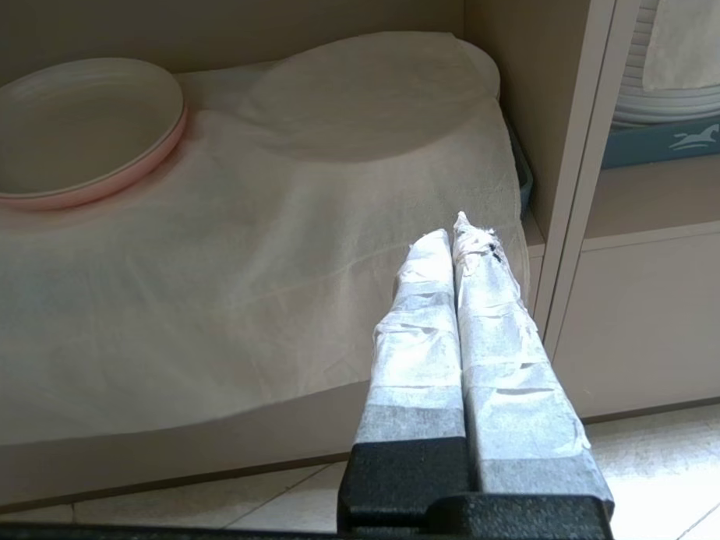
Question: How far is the upright divider at (580,166) away from the surface at (361,45)? Answer in a sentence.
Answer: Between the upright divider at (580,166) and the surface at (361,45), the distance is 11.2 inches.

Question: please estimate depth for the upright divider at (580,166)
Answer in a sentence.
Answer: Along the camera's viewing axis, the upright divider at (580,166) is 13.4 inches out.

Question: I'm trying to tell which is farther from the camera, the surface at (100,102) or the surface at (411,190). Answer in a sentence.
Answer: As for the surface at (100,102) and the surface at (411,190), the farther away is the surface at (100,102).

Question: The surface at (40,450) or the surface at (225,243): which one is nearer the camera? Answer in a sentence.
Answer: The nearer to the camera, of the surface at (40,450) and the surface at (225,243), is the surface at (225,243).

